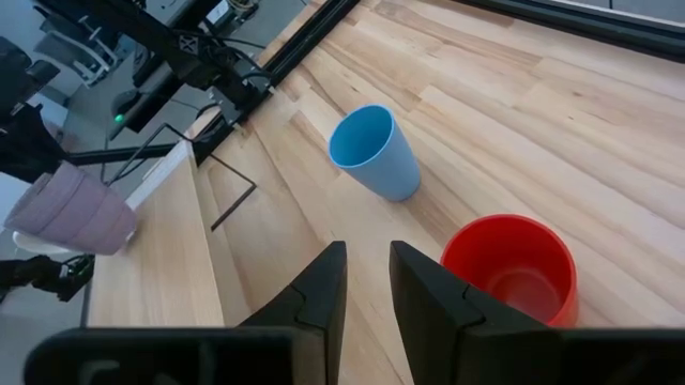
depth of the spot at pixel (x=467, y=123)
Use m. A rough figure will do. 0.42 m
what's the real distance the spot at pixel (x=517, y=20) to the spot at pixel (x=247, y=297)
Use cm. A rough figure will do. 52 cm
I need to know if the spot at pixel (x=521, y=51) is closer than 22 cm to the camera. no
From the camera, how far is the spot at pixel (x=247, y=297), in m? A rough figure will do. 0.48 m
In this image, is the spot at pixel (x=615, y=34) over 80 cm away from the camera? no
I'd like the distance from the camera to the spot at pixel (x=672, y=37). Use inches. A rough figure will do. 13 in
